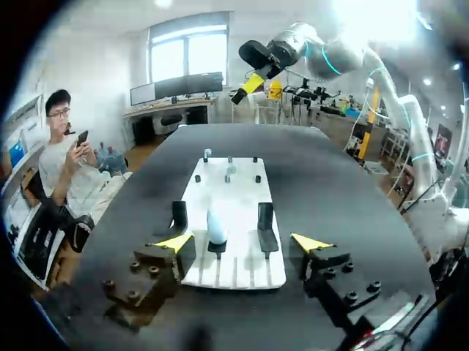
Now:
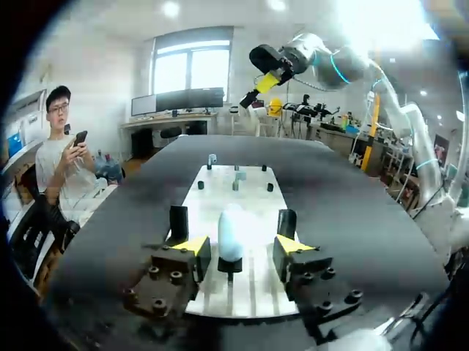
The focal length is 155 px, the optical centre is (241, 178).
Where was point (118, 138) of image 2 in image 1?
[119, 128]
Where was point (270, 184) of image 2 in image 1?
[258, 176]
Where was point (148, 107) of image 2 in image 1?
[147, 95]
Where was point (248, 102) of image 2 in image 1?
[239, 98]
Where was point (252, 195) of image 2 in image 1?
[242, 187]
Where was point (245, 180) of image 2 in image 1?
[235, 173]
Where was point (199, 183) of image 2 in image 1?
[196, 176]
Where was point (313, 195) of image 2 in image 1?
[299, 186]
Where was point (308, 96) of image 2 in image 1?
[307, 80]
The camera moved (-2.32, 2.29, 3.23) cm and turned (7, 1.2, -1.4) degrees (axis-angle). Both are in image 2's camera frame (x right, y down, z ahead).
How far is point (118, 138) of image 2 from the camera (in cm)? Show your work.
Match in image 1: (119, 128)
Lens distortion: too large to triangulate
Depth ~ 190.6 cm
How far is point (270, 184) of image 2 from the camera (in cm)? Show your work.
Match in image 1: (258, 176)
Lens distortion: small
Corrected for the turn = (258, 176) rotated by (-7, -1.2, 1.4) degrees = (255, 195)
Parallax in x = 255 - 270 = -15 px
Pixels from centre = 255 - 241 = 14 px
Depth = (focal length * move right - pixels from centre * move ahead) / parallax = (155 * (-2.32) - 14 * 3.23) / (-15) = (-359.6 - 45.22) / (-15) = -404.82 / (-15) = 27.0 cm
